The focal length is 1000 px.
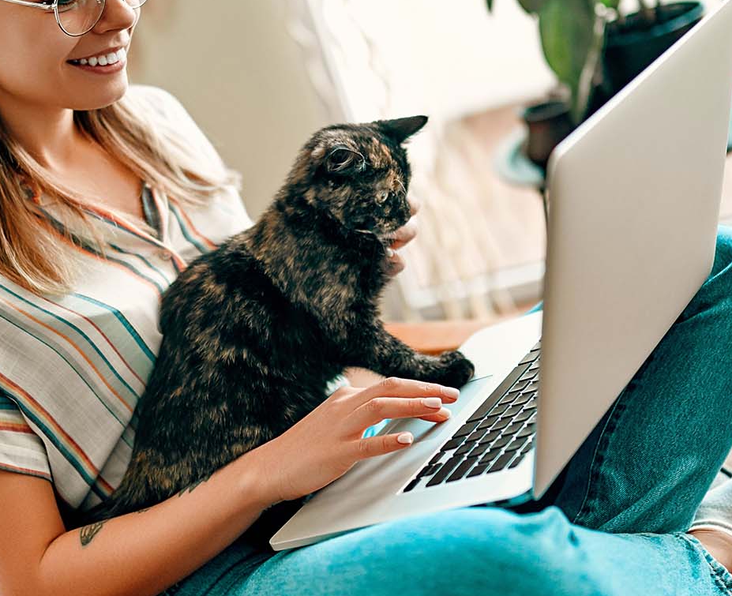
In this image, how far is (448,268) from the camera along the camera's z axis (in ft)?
8.33

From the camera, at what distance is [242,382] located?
1.14 metres

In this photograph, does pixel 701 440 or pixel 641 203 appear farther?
pixel 701 440

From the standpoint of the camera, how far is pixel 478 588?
34.8 inches

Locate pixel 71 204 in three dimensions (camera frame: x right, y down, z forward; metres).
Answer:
(-0.38, -0.12, 1.26)

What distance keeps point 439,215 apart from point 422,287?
0.33m

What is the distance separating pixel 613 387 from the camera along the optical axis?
100 centimetres

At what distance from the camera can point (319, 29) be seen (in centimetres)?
240

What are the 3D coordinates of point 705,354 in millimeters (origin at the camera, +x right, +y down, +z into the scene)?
(391, 65, 1186)

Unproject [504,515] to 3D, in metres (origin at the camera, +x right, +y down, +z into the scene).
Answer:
(0.12, 0.19, 0.92)

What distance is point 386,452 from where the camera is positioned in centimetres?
106

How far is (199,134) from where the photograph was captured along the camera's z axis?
5.29 ft

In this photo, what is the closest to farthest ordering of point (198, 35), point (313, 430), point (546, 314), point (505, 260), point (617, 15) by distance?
1. point (546, 314)
2. point (313, 430)
3. point (617, 15)
4. point (198, 35)
5. point (505, 260)

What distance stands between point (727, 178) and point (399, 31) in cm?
109

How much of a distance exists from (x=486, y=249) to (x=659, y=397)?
1.40 metres

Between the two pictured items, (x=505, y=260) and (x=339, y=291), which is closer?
(x=339, y=291)

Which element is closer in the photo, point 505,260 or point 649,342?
point 649,342

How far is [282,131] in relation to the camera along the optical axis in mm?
2534

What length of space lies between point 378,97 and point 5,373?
1.53 meters

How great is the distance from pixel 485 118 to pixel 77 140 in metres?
2.06

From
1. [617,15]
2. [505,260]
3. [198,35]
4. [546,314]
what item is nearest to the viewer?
[546,314]

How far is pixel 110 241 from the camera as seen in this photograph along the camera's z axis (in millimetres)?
1290

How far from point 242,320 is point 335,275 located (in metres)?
0.12
